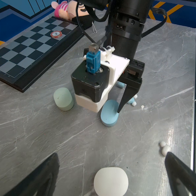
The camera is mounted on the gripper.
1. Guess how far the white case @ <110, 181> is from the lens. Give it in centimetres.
18.7 cm
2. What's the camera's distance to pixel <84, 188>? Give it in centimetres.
20.9 cm
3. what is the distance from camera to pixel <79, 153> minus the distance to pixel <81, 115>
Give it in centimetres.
-4.4 cm
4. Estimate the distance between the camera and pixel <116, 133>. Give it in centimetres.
24.9 cm
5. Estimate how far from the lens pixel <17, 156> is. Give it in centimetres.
25.4 cm
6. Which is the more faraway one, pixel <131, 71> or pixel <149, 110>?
Pixel <149, 110>
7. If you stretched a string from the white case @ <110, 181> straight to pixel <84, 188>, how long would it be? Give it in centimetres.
5.6 cm
